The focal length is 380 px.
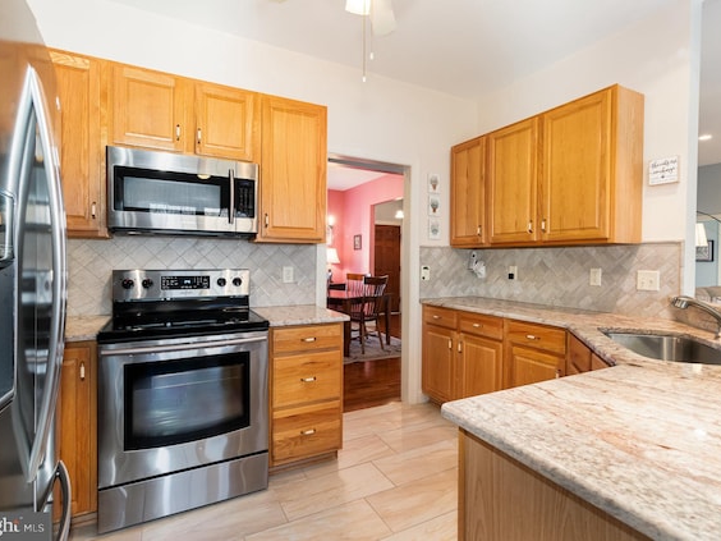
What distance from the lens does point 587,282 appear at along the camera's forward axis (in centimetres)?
269

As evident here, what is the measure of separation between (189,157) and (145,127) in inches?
11.4

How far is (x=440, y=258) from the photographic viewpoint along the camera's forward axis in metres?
3.41

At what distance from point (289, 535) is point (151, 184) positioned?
1868 millimetres

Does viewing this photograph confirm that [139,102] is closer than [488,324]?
Yes

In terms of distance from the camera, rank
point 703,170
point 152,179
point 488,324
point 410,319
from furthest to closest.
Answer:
1. point 703,170
2. point 410,319
3. point 488,324
4. point 152,179

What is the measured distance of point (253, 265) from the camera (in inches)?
105

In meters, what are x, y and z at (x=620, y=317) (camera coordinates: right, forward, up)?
(1.62, 2.31, -0.29)

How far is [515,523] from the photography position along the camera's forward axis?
0.80 m

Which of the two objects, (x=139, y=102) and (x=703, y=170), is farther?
(x=703, y=170)

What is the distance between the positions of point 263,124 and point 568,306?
2512mm

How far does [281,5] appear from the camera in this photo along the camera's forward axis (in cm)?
229

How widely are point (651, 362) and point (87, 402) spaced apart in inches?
89.9

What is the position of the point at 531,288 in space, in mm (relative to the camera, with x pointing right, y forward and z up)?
(1427, 3115, -149)

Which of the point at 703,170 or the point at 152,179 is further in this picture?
the point at 703,170

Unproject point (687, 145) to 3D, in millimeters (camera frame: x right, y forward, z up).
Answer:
(1892, 2135, 725)

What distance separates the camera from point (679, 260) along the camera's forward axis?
2.17 meters

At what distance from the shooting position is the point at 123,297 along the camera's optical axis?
2.16 m

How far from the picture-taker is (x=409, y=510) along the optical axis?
189cm

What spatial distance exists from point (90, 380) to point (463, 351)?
230 cm

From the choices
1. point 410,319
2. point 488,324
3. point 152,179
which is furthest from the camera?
point 410,319

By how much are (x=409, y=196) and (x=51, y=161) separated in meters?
2.59

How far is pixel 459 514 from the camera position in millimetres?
944
